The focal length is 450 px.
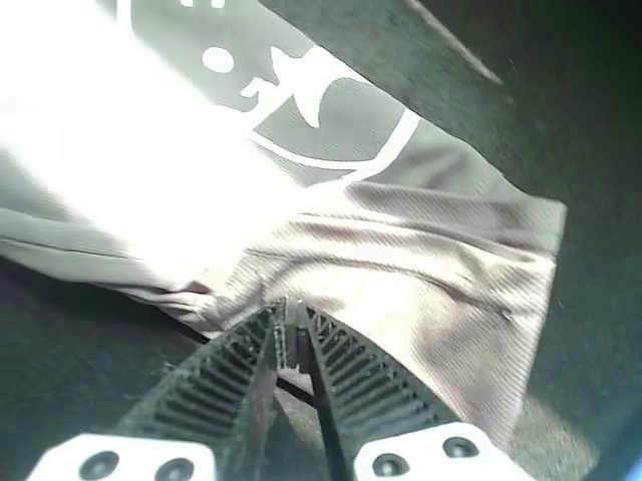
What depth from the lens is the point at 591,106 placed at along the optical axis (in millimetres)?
222

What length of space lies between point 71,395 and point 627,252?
263 mm

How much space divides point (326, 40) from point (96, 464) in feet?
0.620

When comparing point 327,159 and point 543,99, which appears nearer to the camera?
point 327,159

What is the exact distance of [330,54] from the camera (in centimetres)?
20.3

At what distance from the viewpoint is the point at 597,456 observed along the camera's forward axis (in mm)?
216

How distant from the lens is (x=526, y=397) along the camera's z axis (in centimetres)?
21.4

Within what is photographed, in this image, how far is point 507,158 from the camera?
216 mm

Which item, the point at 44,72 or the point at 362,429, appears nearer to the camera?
the point at 362,429

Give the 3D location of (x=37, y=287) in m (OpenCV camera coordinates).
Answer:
(-0.118, 0.022, 0.194)

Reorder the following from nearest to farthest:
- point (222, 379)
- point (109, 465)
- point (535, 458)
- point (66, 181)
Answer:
point (109, 465)
point (222, 379)
point (66, 181)
point (535, 458)

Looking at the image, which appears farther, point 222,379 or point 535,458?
point 535,458

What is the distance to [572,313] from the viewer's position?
21.7 centimetres

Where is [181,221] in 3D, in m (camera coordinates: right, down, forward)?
(-0.048, -0.004, 0.162)

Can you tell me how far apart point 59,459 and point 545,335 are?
208mm

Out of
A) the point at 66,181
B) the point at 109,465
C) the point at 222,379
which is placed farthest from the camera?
the point at 66,181

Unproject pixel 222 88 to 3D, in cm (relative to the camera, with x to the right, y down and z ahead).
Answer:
(-3.5, -5.4, 16.9)

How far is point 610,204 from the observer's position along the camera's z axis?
222 mm

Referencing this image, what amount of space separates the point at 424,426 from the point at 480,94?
180 millimetres

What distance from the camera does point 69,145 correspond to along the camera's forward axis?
170mm

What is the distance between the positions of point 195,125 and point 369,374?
114mm

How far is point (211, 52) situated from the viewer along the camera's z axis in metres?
0.177
